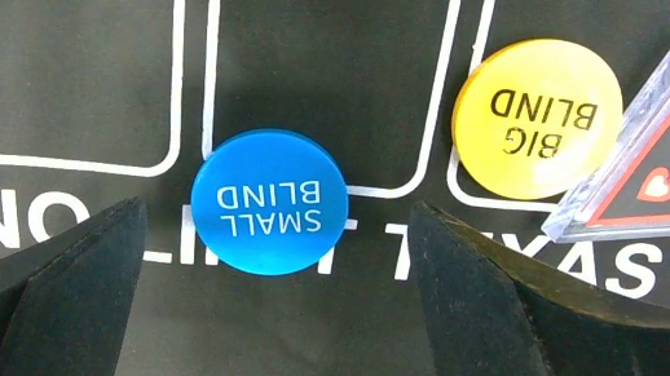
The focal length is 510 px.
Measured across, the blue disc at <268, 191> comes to 5 centimetres.
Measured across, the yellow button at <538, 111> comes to 5 centimetres.
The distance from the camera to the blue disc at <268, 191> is 15 centimetres.
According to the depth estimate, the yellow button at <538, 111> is 15 centimetres from the camera.
